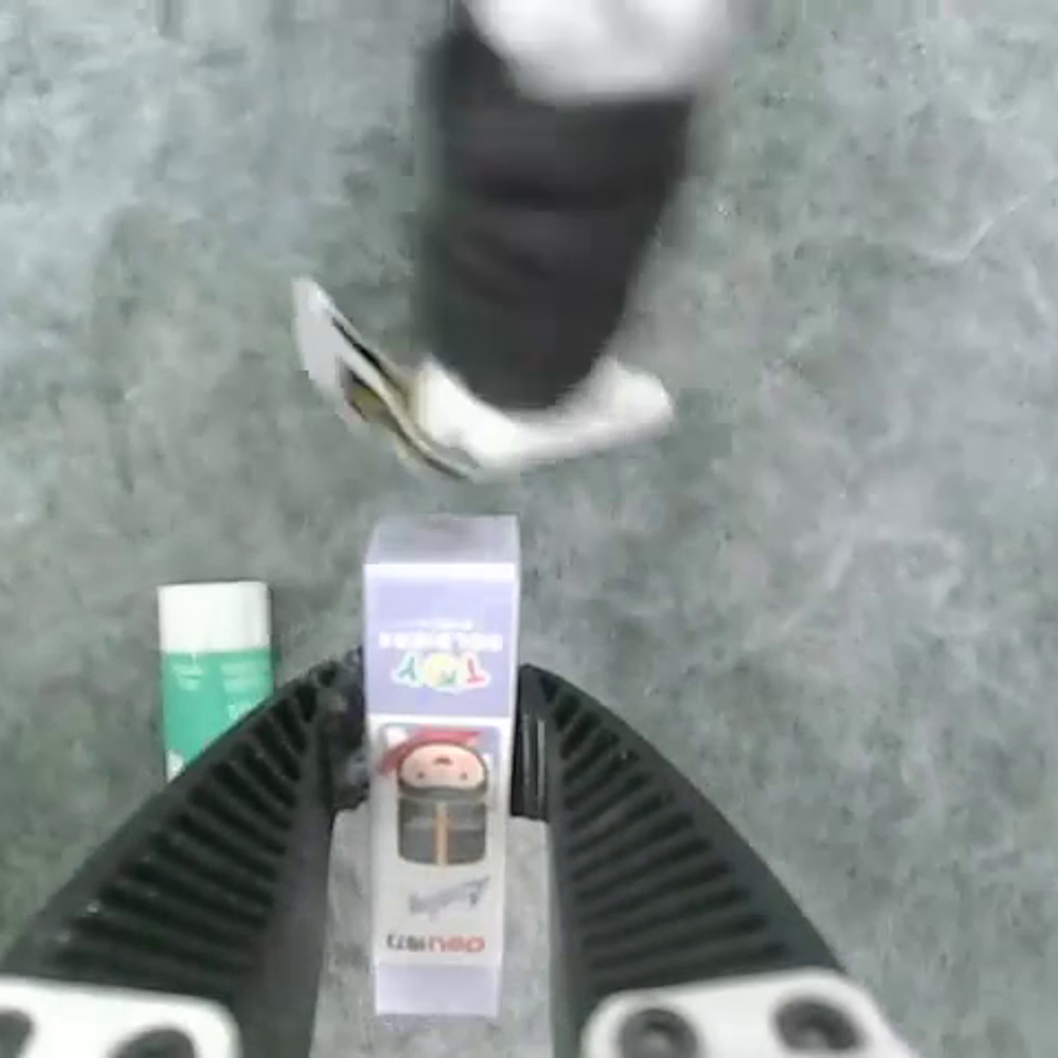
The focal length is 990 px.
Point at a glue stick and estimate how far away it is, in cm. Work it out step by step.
Position in the image: (217, 655)
Edges: (161, 682), (271, 677)
Span in the image = √((271 - 161)² + (682 - 677)²) = 110 px
Physical span ≈ 1.9 cm
Depth = focal length × physical span / span in the image = 990 × 1.9 / 110 = 17.1 cm
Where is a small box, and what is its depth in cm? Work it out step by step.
Position in the image: (437, 574)
Edges: (373, 767), (510, 767)
Span in the image = 510 - 373 = 137 px
Physical span ≈ 1.7 cm
Depth = focal length × physical span / span in the image = 990 × 1.7 / 137 = 12.3 cm
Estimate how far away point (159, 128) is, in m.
0.205
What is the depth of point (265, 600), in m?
0.188
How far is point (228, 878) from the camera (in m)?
0.092
